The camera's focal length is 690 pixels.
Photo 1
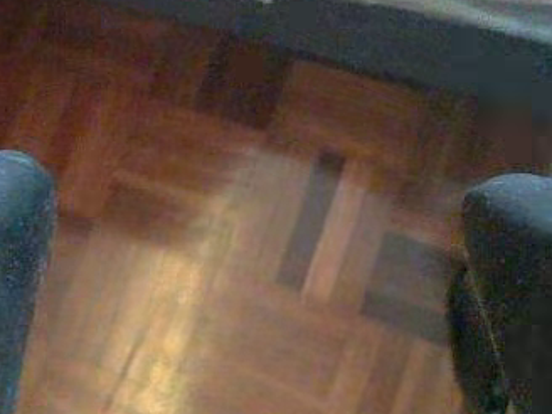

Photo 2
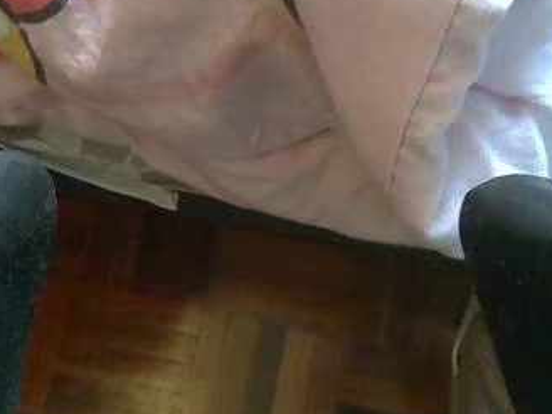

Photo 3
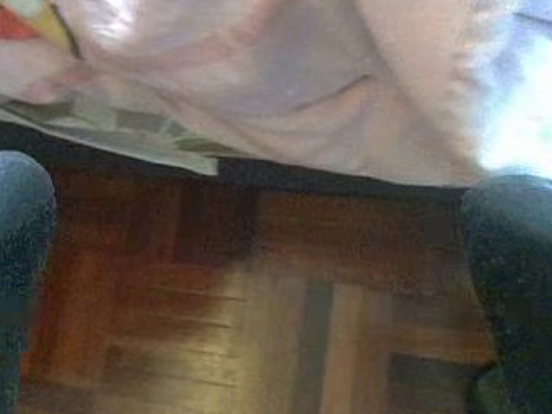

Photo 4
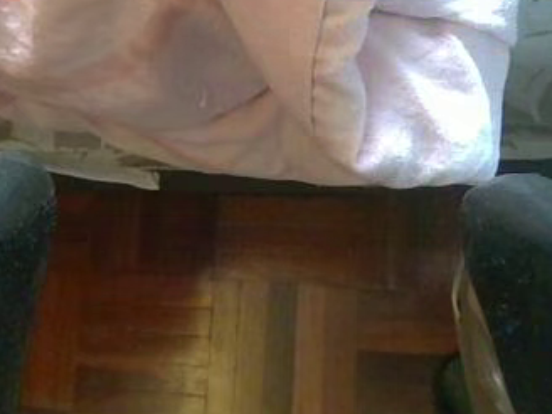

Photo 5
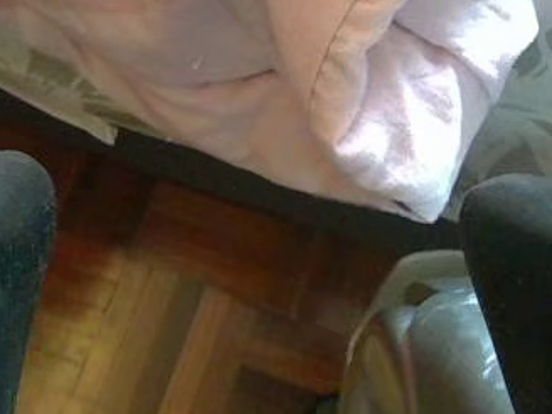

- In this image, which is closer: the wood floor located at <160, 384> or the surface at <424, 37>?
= surface at <424, 37>
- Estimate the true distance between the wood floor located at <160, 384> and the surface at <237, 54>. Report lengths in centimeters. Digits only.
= 41.0
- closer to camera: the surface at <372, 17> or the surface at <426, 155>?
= surface at <372, 17>
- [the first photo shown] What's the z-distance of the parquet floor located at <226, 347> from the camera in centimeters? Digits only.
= 61.0
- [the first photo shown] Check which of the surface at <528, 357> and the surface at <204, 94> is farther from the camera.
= surface at <204, 94>
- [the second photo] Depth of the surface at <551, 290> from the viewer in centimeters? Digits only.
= 8.3
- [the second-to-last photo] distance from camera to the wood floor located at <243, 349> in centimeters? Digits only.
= 60.3
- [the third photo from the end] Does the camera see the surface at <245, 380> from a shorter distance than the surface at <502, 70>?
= no
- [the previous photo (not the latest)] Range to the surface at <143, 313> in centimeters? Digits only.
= 62.5
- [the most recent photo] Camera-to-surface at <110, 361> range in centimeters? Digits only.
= 59.8
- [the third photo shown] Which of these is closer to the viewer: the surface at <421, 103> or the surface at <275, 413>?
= surface at <421, 103>
